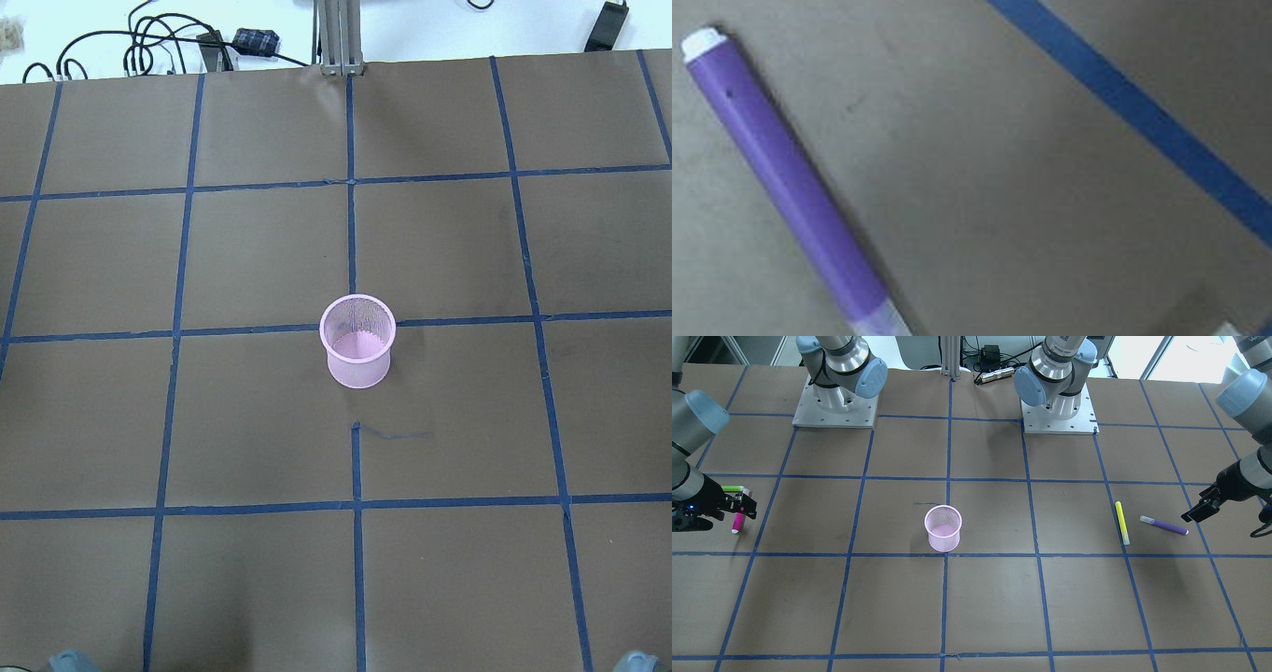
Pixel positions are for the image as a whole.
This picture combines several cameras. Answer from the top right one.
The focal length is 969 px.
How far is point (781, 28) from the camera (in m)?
0.291
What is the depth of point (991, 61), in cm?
29.1
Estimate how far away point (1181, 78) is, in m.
0.289
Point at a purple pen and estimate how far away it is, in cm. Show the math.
Location: (810, 238)
Opposite edges: (792, 233), (836, 205)
Span in the image = sqrt((836 - 792)^2 + (233 - 205)^2) = 52 px
Real span: about 1.6 cm
Distance = focal length * real span / span in the image = 969 * 1.6 / 52 = 29.8 cm
